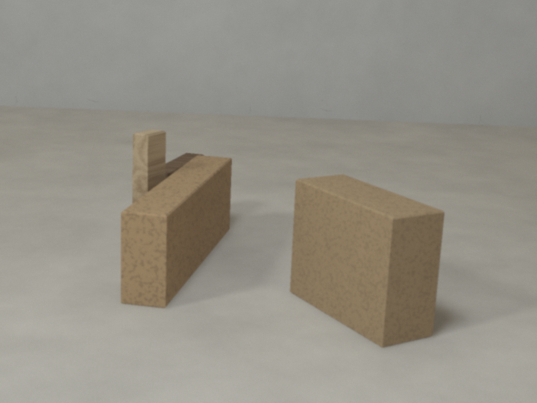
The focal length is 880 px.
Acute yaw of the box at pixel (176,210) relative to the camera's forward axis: 10 degrees
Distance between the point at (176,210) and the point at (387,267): 12 centimeters
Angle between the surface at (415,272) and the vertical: 0 degrees
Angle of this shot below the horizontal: 15 degrees
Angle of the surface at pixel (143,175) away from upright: 0 degrees
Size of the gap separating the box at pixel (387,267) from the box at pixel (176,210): 6 centimeters
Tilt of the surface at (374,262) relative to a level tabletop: 90 degrees
